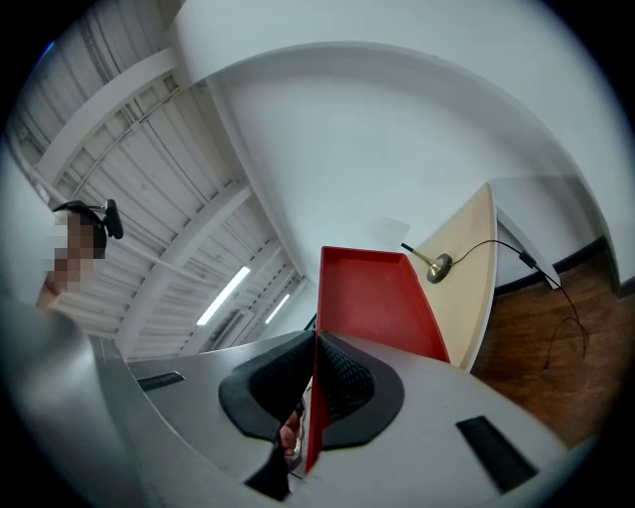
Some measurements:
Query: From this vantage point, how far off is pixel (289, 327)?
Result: 530.4 centimeters
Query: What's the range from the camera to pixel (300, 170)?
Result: 123.3 centimeters
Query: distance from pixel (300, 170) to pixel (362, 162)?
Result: 62.7 centimeters
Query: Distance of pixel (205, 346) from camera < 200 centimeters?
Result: no
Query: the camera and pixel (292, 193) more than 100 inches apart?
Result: no
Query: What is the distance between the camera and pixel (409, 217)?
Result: 92.2 centimeters
